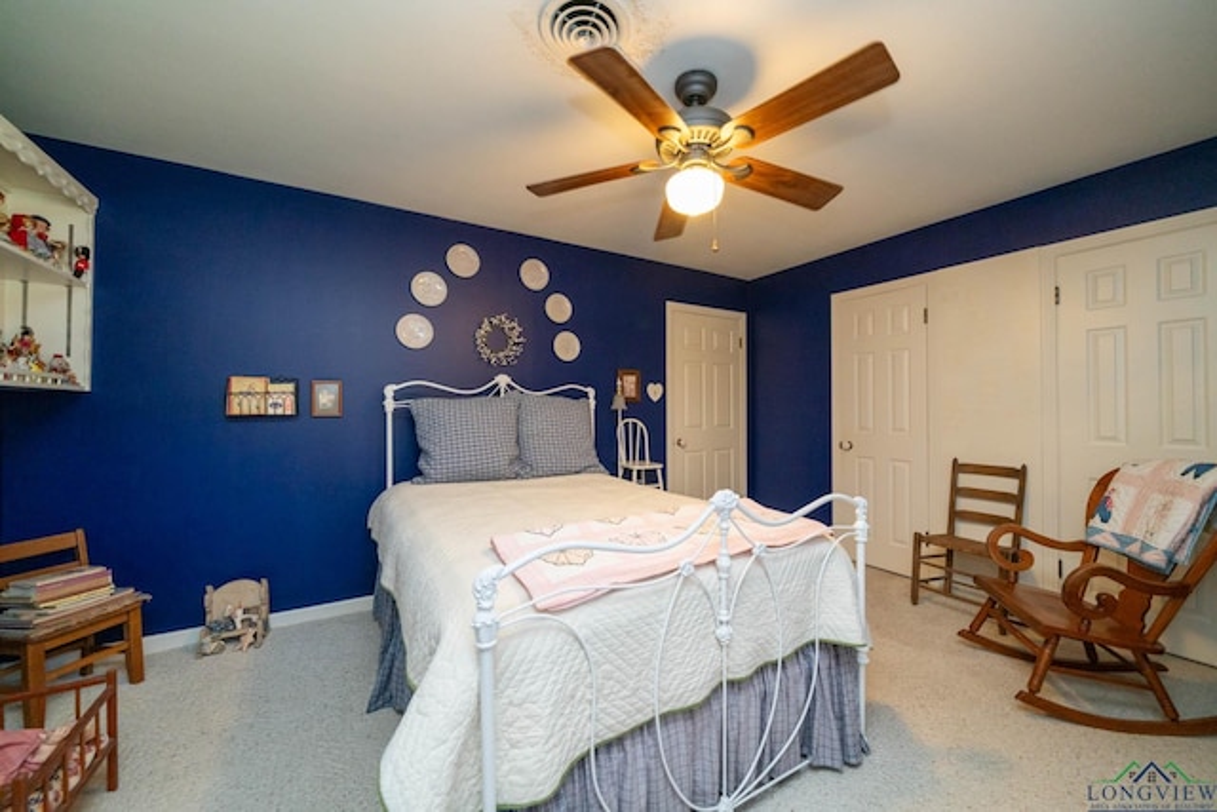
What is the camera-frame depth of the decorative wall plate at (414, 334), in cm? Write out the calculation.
Opposite edges: (394, 331), (434, 331)
True size across the view ≈ 25.1 cm
Size in the image = 434 - 394 = 40 px
Focal length ≈ 480 px
Depth = focal length * true size / size in the image = 480 * 25.1 / 40 = 301.2 cm
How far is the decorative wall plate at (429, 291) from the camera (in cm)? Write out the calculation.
Opposite edges: (409, 289), (448, 289)
True size across the view ≈ 24.2 cm
Size in the image = 448 - 409 = 39 px
Depth = focal length * true size / size in the image = 480 * 24.2 / 39 = 297.8 cm
